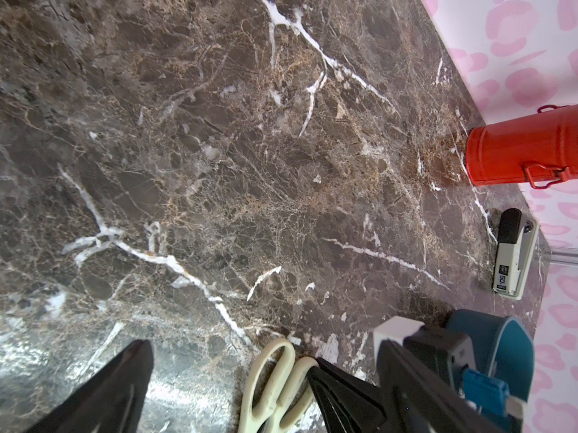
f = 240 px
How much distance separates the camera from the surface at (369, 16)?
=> 285mm.
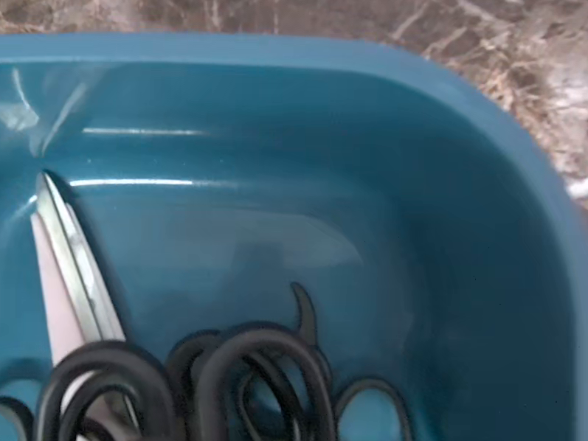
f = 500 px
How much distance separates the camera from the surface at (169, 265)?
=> 151mm.
